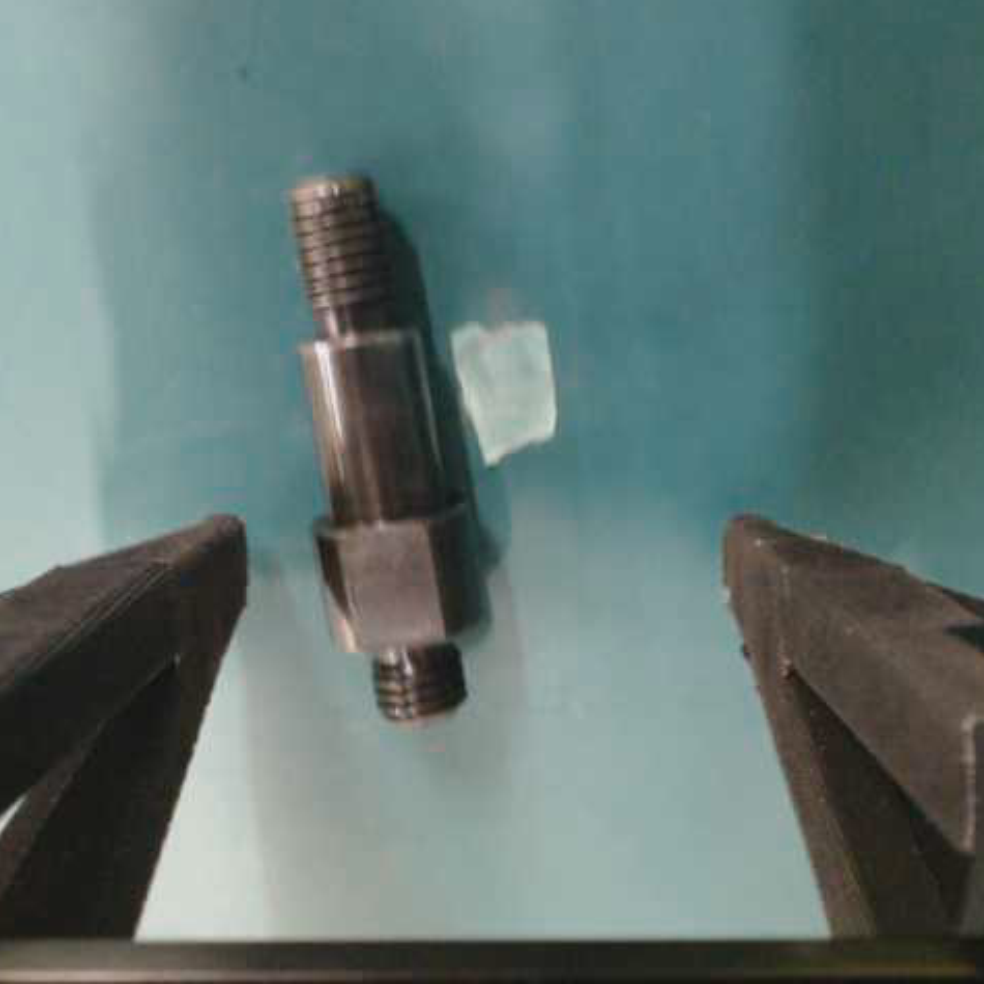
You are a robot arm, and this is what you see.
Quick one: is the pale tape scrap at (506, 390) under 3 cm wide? yes
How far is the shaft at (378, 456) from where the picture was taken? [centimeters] 14.4 cm from the camera.
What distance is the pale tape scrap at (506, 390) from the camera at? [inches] Depth: 6.0 in.
